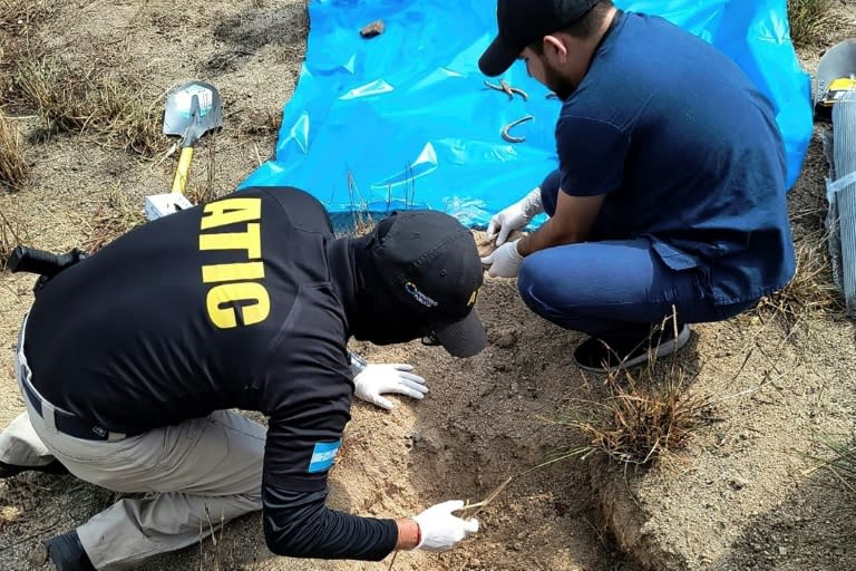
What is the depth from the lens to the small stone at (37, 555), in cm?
245.6
